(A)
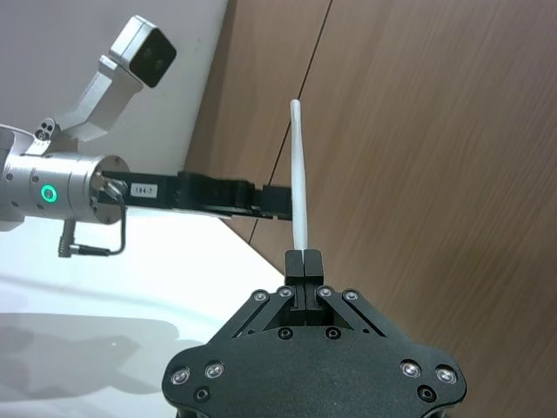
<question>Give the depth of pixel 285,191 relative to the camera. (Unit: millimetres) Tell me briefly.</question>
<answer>The camera sees pixel 285,191 at a depth of 256 mm.</answer>
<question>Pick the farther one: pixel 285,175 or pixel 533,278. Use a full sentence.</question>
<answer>From the camera's viewpoint, the farther of pixel 285,175 and pixel 533,278 is pixel 285,175.</answer>
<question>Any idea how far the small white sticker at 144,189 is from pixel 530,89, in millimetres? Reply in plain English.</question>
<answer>Straight-line distance, the small white sticker at 144,189 to pixel 530,89: 447 mm.</answer>
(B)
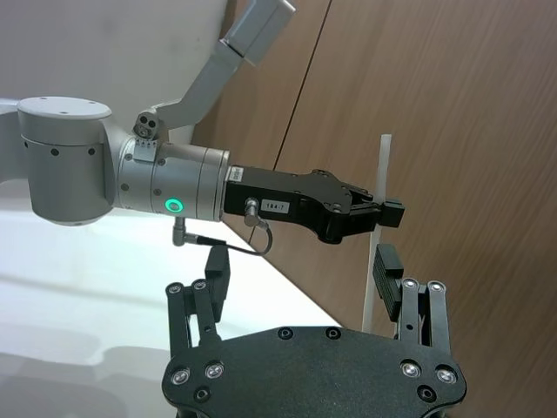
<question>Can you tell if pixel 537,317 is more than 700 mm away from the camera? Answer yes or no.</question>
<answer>No.</answer>
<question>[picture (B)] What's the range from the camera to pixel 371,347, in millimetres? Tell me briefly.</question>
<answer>The distance between the lens and pixel 371,347 is 115 mm.</answer>
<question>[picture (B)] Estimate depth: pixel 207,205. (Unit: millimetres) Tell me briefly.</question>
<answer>From the lens, pixel 207,205 is about 258 mm away.</answer>
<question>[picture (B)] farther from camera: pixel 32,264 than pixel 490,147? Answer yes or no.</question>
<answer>Yes.</answer>
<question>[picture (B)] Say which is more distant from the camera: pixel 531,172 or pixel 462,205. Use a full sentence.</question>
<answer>Of pixel 531,172 and pixel 462,205, the one sitting further away is pixel 462,205.</answer>
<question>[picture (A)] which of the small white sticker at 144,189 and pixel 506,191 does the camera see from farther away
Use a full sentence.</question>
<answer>Of the pair the small white sticker at 144,189 and pixel 506,191, the one farther out is pixel 506,191.</answer>
